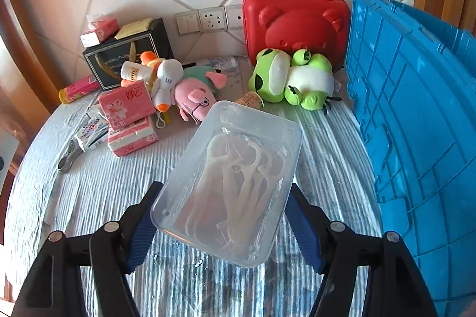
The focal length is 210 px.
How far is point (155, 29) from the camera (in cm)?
54.1
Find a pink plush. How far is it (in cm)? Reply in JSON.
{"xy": [194, 97], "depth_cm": 43.5}
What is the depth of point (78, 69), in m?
0.746
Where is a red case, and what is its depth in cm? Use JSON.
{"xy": [289, 21], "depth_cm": 43.7}
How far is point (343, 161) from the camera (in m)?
0.378
